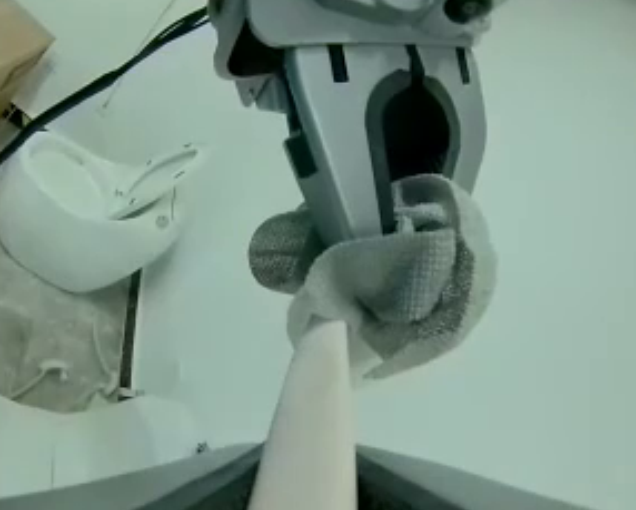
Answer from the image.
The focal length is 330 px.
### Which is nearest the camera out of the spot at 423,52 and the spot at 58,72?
spot at 423,52

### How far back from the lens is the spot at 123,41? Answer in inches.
49.6

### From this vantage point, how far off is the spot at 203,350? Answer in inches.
38.1

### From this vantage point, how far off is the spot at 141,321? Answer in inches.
48.2

